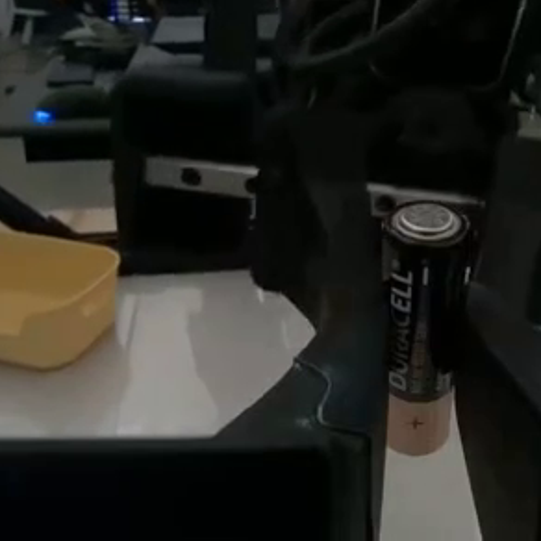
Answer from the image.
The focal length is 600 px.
If you measured the black battery with a tape, what would you get along its longest side? A rough figure will do.
0.03 m

